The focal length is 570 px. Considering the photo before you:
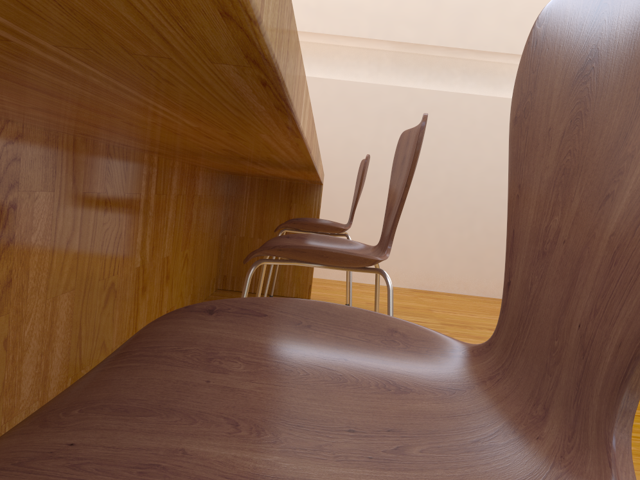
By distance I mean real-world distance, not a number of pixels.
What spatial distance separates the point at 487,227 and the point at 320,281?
1067 millimetres

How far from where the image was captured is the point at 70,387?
38 centimetres

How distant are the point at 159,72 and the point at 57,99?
9.6 inches

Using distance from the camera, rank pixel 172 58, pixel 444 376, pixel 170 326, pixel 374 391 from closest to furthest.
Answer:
pixel 172 58 < pixel 374 391 < pixel 444 376 < pixel 170 326

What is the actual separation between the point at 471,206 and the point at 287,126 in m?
3.08

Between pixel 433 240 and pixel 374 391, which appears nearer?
pixel 374 391

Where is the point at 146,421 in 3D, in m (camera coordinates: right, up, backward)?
(-0.10, -0.10, -0.31)

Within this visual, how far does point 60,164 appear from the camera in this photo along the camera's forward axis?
1.02 metres

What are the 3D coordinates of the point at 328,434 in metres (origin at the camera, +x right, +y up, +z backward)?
(0.00, -0.11, -0.33)

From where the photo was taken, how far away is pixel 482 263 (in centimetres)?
349

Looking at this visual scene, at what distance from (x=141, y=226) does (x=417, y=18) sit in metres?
2.51

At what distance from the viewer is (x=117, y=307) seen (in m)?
1.40

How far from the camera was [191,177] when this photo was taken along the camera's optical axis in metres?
1.99

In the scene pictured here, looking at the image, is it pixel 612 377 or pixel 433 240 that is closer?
pixel 612 377

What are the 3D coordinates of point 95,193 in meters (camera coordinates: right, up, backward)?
(-0.47, 0.10, -1.18)

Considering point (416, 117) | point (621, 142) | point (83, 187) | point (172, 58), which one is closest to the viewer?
point (172, 58)

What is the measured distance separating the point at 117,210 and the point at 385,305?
1742 millimetres

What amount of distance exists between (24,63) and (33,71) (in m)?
0.03

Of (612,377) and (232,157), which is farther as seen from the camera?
(232,157)

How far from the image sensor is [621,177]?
31 cm

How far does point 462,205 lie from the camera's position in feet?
11.4

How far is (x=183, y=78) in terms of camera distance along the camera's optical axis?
0.35 metres

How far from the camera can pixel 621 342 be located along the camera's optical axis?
10.3 inches
